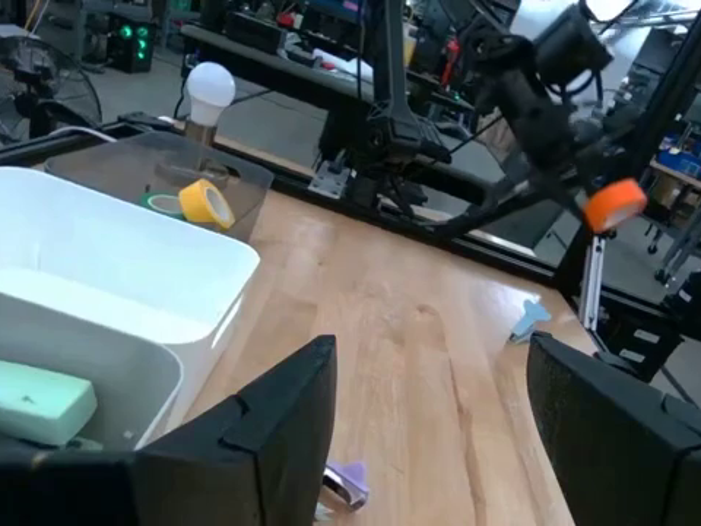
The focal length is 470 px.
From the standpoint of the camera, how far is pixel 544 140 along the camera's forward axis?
49.2 centimetres

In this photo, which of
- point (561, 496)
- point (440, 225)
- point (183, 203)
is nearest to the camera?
point (561, 496)

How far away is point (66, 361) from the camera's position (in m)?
0.245

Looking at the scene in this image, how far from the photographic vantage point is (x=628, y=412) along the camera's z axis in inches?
2.59

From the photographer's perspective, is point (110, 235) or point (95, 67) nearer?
point (110, 235)

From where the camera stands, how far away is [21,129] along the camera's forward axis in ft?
7.610

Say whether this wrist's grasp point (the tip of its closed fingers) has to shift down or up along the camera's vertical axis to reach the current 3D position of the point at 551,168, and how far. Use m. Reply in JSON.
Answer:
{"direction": "up", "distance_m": 0.123}

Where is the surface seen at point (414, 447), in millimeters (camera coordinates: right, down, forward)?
(47, 136, 343)

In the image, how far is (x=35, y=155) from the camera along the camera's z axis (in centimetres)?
54.0

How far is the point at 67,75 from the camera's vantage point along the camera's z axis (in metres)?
2.271

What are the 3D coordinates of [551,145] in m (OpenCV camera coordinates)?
(0.215, -0.126, 0.491)

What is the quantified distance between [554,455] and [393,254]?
0.566m

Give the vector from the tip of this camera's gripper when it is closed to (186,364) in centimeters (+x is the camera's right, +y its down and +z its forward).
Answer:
(-10.5, 3.4, 14.9)

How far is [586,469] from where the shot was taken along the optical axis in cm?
7.7

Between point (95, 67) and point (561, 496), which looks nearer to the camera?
point (561, 496)

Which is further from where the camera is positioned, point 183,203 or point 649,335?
point 649,335

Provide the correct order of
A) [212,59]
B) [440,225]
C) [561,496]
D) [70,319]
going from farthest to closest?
[212,59] > [440,225] > [561,496] > [70,319]

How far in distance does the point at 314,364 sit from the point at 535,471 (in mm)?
342

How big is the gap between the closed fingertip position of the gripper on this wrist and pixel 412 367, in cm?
33.6

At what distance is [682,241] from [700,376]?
1860 millimetres

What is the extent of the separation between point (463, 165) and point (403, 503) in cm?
87.8

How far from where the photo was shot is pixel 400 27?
2.245 feet

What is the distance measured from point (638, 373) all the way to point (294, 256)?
0.631m

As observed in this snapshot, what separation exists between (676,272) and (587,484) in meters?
4.968

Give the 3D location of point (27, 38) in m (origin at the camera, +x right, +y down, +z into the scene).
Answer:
(-1.535, -1.069, 2.364)

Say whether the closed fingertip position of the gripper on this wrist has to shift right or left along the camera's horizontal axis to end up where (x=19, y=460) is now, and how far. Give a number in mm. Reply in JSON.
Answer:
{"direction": "left", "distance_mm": 44}

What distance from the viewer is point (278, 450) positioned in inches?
2.67
